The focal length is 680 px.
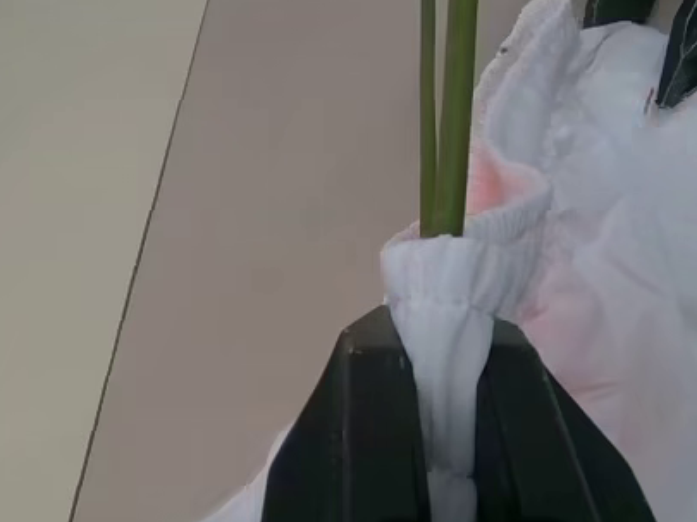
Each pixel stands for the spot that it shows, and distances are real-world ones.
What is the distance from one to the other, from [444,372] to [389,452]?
0.013 metres

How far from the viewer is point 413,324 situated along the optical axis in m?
0.074

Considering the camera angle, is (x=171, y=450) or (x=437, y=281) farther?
(x=171, y=450)

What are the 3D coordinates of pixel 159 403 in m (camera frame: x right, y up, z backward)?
(-0.080, -0.061, -0.284)

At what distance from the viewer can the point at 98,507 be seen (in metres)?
0.269

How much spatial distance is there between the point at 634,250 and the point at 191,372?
0.181 meters

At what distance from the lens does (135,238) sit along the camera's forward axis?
34.1 cm

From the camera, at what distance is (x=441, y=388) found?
7.1cm

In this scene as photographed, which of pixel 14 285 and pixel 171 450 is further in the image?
pixel 14 285

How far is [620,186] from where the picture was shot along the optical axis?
0.247 meters

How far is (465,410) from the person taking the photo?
71 mm

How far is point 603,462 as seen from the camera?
63 mm

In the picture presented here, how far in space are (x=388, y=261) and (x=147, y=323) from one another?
9.88 inches

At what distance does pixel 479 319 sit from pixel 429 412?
1.2 cm

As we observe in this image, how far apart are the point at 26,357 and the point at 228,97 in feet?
0.553

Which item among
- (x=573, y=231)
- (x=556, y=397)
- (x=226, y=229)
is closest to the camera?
(x=556, y=397)

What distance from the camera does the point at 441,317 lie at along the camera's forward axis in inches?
2.89

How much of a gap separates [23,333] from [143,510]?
0.423 ft

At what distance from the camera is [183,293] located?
1.020 ft

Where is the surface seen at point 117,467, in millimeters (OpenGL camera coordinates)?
(-95, -85, -276)

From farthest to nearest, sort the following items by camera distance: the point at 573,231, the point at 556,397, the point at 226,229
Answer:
1. the point at 226,229
2. the point at 573,231
3. the point at 556,397

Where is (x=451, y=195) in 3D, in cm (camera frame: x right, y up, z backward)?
(1.3, 0.8, -8.3)

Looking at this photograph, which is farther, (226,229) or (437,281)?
(226,229)
